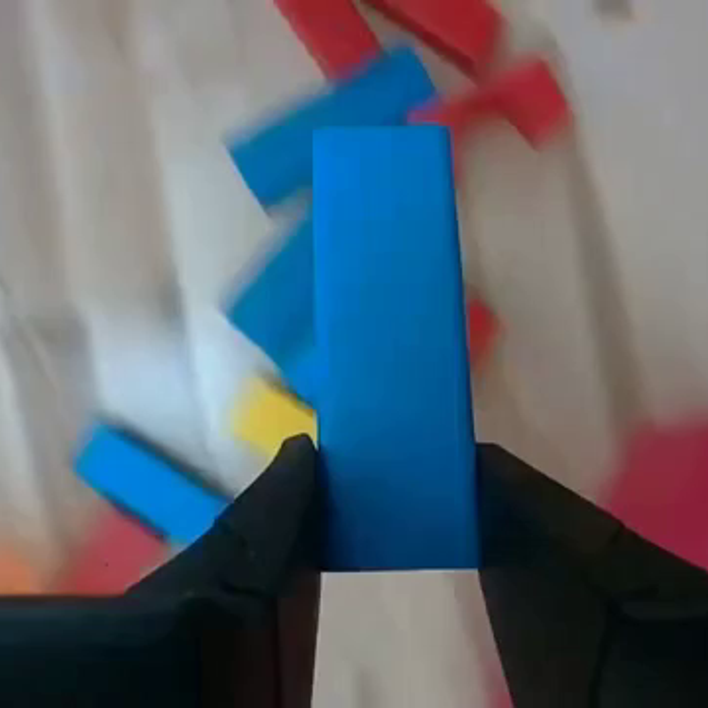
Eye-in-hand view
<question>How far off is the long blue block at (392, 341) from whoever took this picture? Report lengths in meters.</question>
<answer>0.101</answer>
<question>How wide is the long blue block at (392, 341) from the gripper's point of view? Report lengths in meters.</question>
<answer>0.023</answer>
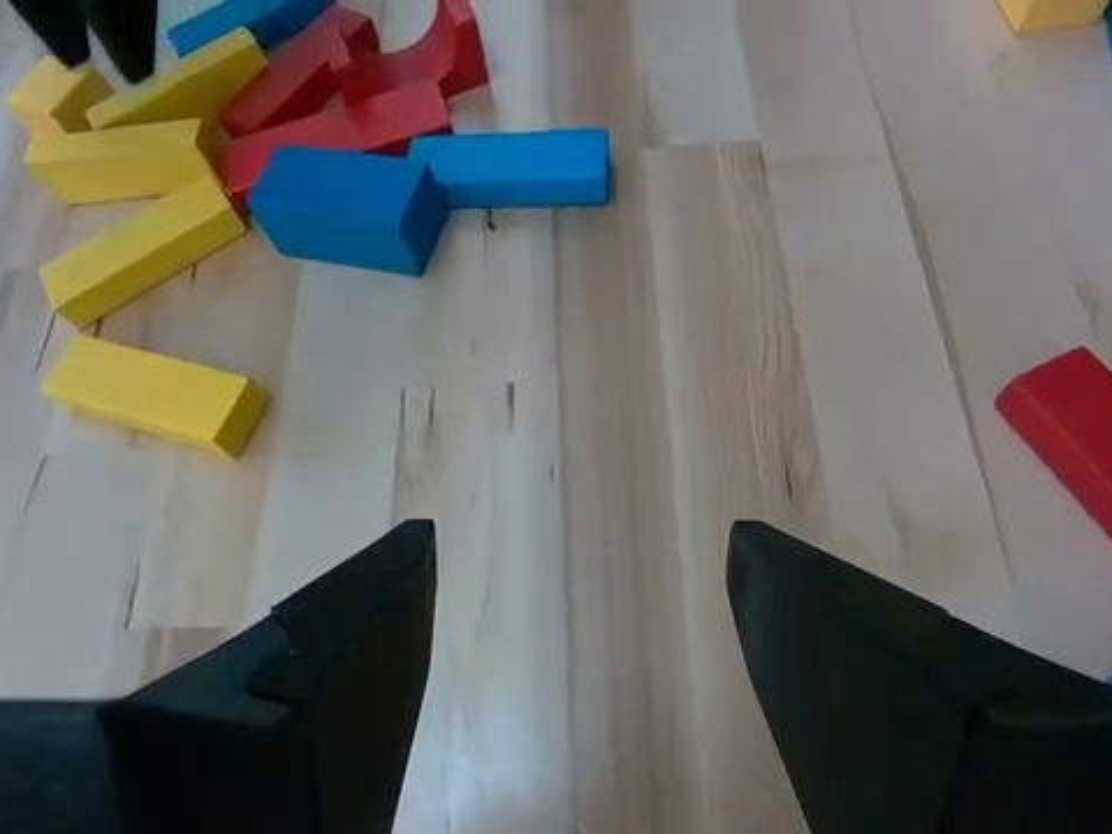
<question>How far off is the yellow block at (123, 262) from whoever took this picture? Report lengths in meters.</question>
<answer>0.278</answer>
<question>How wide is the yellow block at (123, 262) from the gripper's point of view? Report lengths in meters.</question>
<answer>0.027</answer>
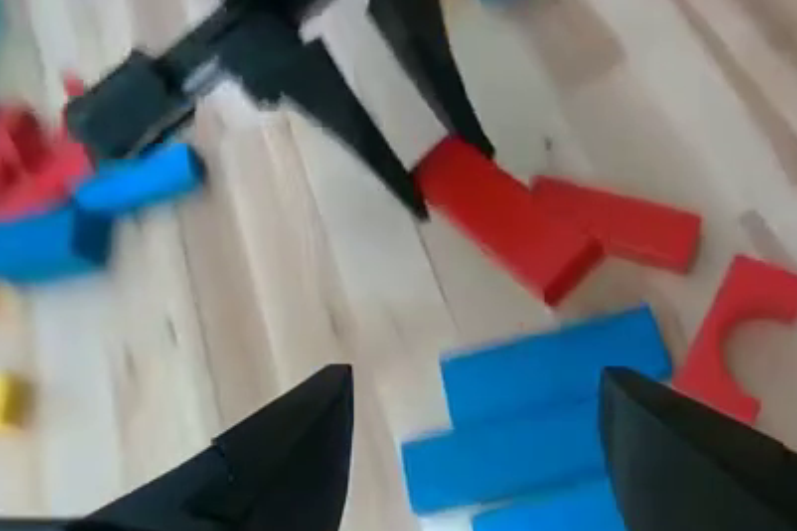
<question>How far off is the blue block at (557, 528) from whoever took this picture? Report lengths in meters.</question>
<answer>0.239</answer>
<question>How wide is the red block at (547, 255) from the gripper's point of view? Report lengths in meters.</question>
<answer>0.024</answer>
